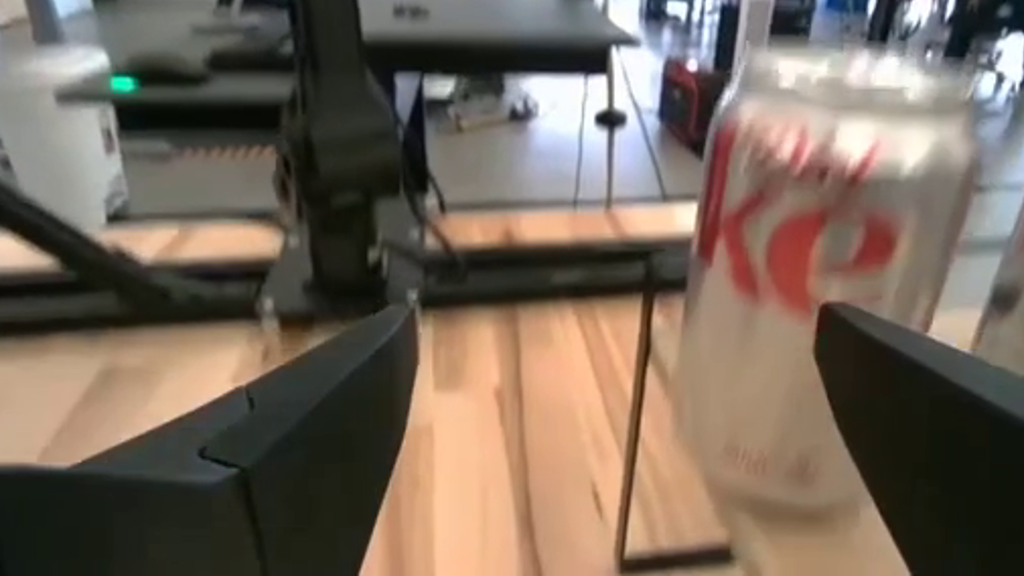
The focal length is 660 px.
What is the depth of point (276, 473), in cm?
6.5
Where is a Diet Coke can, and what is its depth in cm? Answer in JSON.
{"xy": [840, 161], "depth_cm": 14.4}
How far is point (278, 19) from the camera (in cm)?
125.1
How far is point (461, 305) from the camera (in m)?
0.549
